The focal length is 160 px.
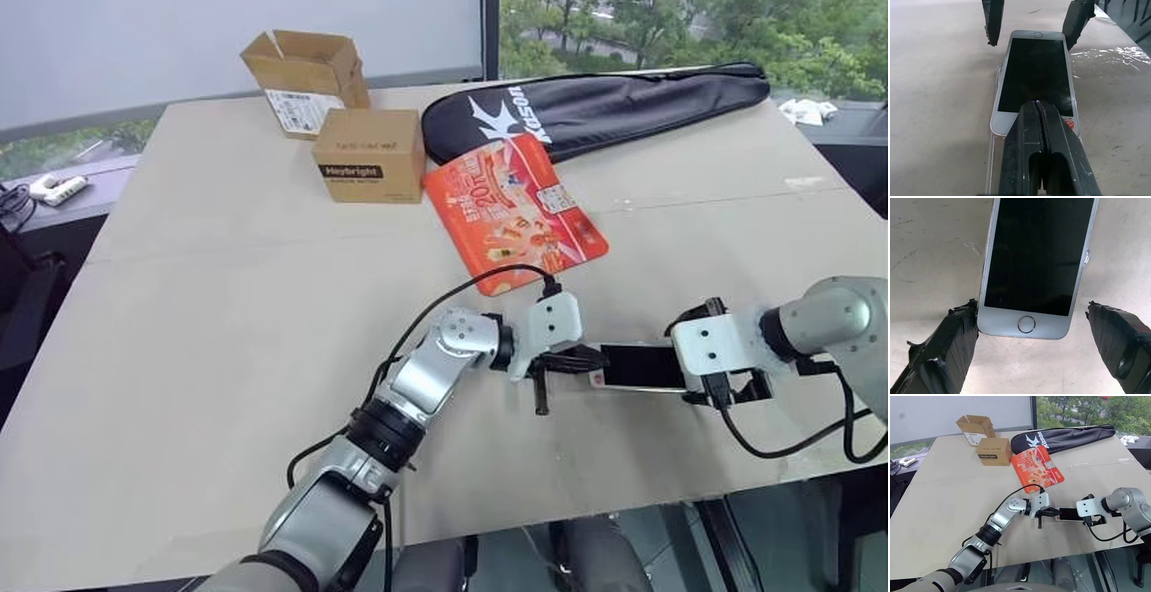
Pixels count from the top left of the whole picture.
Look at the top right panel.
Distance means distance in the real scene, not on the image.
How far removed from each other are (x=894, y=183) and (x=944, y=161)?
0.093 ft

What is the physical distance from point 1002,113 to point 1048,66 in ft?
0.18

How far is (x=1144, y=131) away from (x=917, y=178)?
0.494ft

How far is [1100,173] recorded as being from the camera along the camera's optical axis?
3.74 inches

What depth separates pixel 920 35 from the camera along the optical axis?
0.629 feet

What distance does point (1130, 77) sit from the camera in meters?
0.15

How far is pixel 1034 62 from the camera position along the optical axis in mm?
134

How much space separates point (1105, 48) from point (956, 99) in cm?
16.3

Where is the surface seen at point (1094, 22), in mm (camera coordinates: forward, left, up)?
(218, -100, 103)

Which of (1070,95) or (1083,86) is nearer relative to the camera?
(1070,95)

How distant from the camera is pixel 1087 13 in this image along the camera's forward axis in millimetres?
140

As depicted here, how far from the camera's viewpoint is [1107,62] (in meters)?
0.16

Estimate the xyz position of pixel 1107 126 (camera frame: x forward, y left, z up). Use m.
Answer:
(0.115, -0.062, -0.020)

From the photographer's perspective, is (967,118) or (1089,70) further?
(1089,70)

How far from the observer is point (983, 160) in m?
0.10

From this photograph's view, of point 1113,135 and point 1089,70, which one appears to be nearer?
point 1113,135

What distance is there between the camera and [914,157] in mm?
101
